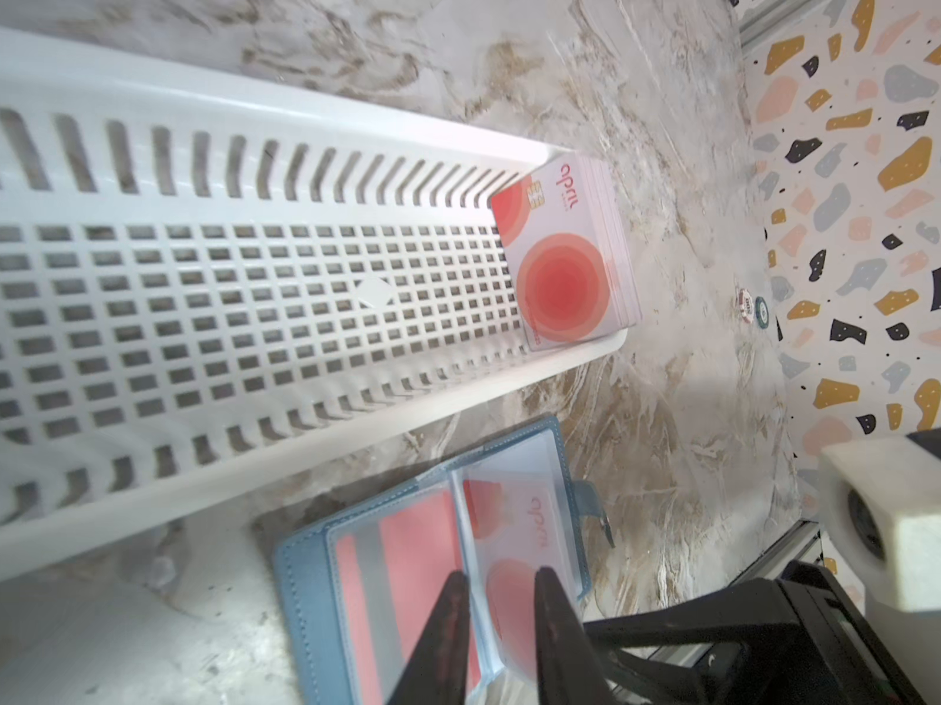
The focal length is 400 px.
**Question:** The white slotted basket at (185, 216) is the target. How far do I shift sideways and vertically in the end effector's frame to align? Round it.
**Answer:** Left 11 centimeters; up 7 centimeters.

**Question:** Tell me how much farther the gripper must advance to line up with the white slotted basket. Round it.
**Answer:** 8 centimeters.

